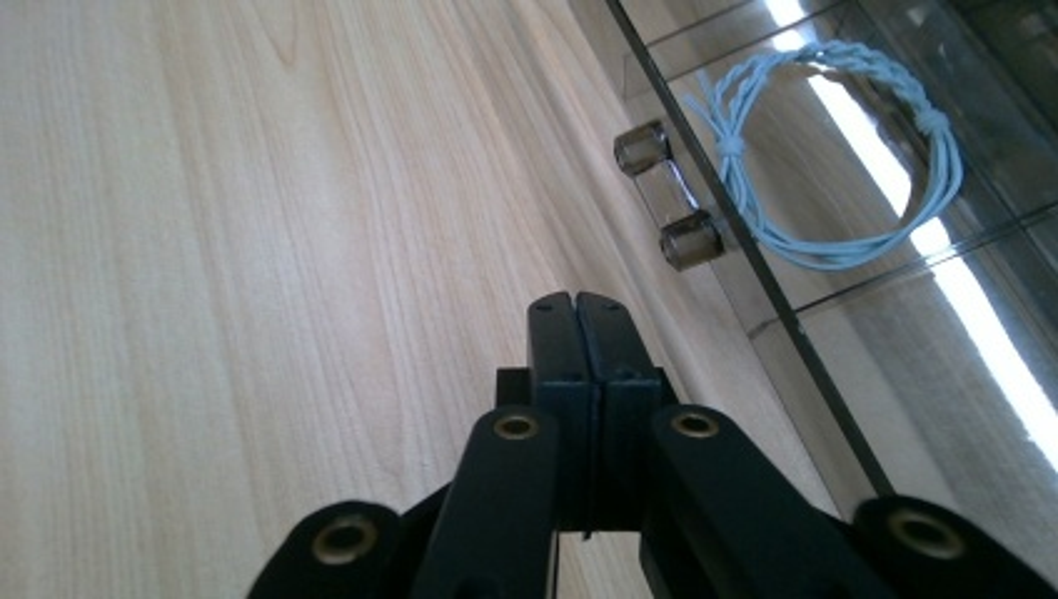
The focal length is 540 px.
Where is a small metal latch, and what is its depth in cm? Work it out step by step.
Pixel: (692, 243)
Opposite edges: (634, 131), (700, 260)
Size in pixels = sqrt((700 - 634)^2 + (260 - 131)^2) = 145 px
Physical size: about 3.3 cm
Distance from the camera = focal length * physical size / size in pixels = 540 * 3.3 / 145 = 12.3 cm
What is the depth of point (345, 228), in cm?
16.6
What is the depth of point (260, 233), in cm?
16.7
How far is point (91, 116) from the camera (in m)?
0.18
